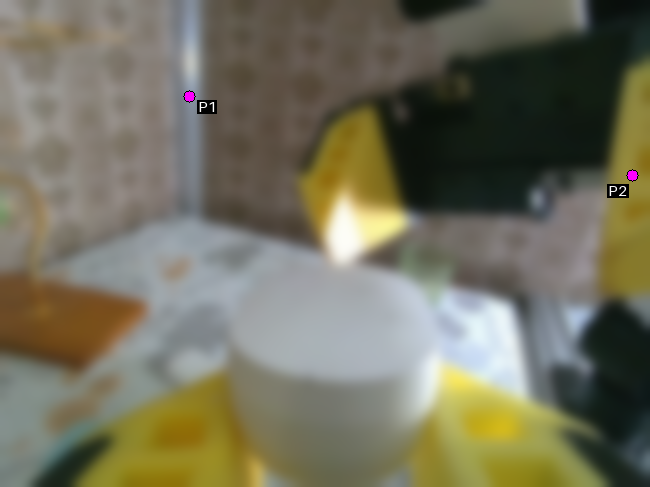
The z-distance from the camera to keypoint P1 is 31 inches.
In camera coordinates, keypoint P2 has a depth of 4 inches.
